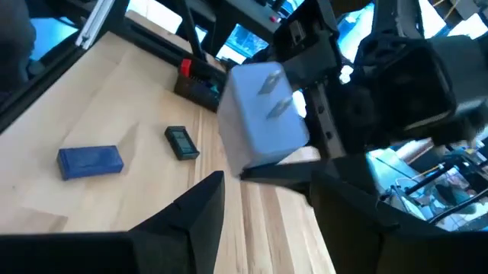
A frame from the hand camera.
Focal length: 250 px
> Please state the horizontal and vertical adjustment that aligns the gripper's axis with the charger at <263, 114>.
Left: 0.4 cm and up: 2.4 cm.
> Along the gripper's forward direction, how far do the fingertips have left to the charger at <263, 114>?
Roughly 1.8 cm.
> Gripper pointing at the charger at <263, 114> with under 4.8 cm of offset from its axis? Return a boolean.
true
